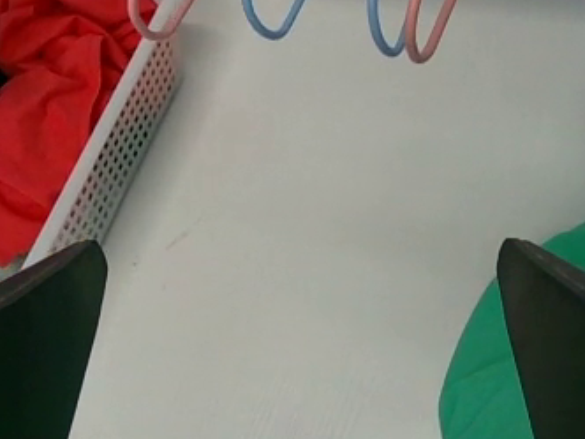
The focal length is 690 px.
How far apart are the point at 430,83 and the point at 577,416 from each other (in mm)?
504

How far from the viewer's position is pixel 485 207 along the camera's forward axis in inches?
20.60

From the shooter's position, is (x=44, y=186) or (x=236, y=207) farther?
(x=236, y=207)

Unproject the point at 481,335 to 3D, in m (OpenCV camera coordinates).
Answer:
(0.130, 0.079, 0.474)

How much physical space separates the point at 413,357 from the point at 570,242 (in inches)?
5.29

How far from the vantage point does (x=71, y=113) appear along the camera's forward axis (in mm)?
548

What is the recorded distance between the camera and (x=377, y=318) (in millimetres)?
513

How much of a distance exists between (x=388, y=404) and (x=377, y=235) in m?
0.13

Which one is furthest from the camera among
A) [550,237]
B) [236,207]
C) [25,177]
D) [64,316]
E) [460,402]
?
[236,207]

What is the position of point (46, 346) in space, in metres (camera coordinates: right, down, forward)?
(-0.042, 0.022, 0.121)

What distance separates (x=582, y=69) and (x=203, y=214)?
338 mm

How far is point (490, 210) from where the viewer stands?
0.52 meters

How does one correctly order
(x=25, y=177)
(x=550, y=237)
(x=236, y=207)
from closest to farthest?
1. (x=550, y=237)
2. (x=25, y=177)
3. (x=236, y=207)

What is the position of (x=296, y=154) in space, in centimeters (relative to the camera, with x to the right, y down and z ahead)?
(0.4, -5.7, 59.7)

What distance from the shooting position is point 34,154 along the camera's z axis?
0.54 meters

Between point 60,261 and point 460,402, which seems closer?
point 60,261

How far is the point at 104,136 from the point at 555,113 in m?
0.36

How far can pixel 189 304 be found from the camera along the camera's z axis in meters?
0.57

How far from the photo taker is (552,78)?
21.73 inches

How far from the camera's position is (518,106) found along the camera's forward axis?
550mm

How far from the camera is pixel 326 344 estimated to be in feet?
1.69

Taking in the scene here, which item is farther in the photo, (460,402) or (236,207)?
(236,207)
